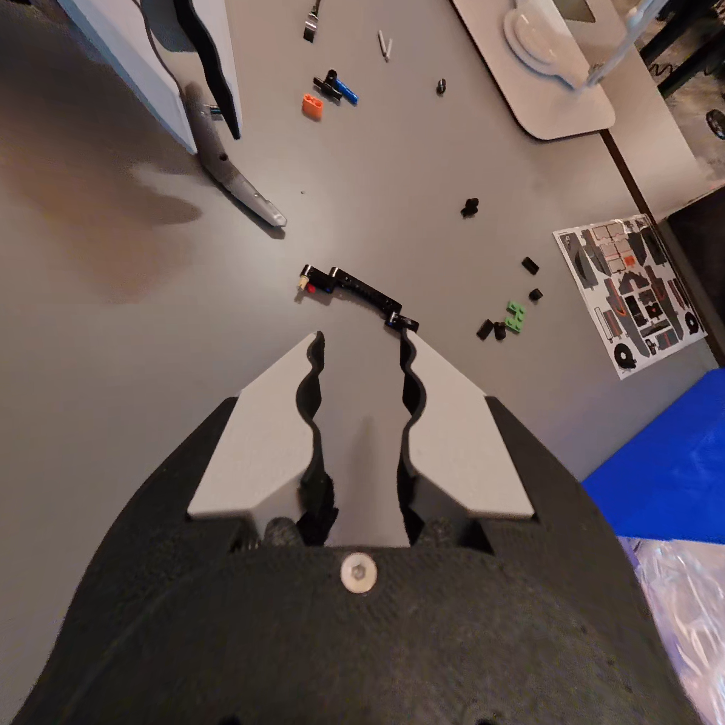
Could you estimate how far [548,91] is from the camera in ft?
1.09

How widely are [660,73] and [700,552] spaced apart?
3316 millimetres

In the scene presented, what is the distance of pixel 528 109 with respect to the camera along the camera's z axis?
314 millimetres

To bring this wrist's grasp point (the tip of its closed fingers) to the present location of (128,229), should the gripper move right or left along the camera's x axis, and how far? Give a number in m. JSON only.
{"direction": "left", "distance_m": 0.136}

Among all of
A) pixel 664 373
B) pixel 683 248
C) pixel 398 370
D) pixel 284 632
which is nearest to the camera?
pixel 284 632

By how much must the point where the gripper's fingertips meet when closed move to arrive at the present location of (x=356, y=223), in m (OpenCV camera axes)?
(-0.005, -0.088, 0.073)

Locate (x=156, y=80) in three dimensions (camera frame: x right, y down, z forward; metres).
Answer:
(-0.097, -0.132, 0.143)

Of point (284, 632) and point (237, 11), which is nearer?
point (284, 632)

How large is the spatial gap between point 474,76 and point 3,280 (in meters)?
0.41

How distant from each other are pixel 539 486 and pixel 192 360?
174 millimetres

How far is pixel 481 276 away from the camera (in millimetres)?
252

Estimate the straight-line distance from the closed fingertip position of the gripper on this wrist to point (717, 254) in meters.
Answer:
0.43

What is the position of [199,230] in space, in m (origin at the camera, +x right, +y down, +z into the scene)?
(-0.101, -0.082, 0.189)

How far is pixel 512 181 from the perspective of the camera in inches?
11.35

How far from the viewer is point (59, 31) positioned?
0.19 meters

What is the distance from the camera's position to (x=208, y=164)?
19.7 cm

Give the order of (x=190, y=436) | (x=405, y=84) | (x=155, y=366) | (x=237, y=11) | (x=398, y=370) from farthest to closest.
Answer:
(x=405, y=84)
(x=237, y=11)
(x=398, y=370)
(x=155, y=366)
(x=190, y=436)

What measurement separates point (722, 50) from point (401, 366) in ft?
7.15

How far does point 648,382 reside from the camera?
0.28 metres

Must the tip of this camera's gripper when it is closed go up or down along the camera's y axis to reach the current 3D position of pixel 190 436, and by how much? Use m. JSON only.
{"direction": "down", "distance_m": 0.034}

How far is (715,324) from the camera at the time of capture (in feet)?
1.12

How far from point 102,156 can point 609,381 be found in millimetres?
408

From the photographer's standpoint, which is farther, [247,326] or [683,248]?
[683,248]

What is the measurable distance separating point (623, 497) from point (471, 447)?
0.19 metres

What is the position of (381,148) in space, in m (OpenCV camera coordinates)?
(0.015, -0.174, 0.248)

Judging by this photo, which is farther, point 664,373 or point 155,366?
point 664,373

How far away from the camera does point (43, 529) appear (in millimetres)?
138
